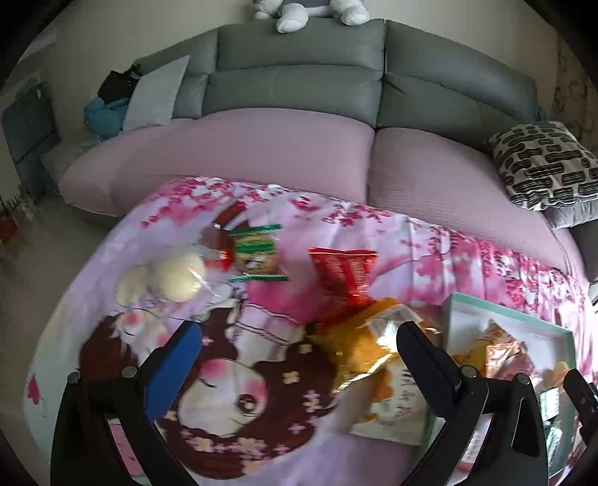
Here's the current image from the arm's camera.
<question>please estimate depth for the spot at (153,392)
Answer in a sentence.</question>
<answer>The spot at (153,392) sits about 0.058 m away.</answer>
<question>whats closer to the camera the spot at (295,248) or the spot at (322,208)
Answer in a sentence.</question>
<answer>The nearer one is the spot at (295,248).</answer>
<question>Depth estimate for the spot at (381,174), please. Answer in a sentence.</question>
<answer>I'd say 0.457 m.</answer>
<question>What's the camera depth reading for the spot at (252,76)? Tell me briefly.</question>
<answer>Estimated at 0.725 m.</answer>
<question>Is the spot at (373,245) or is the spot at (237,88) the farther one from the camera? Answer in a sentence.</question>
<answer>The spot at (237,88), it's more distant.</answer>
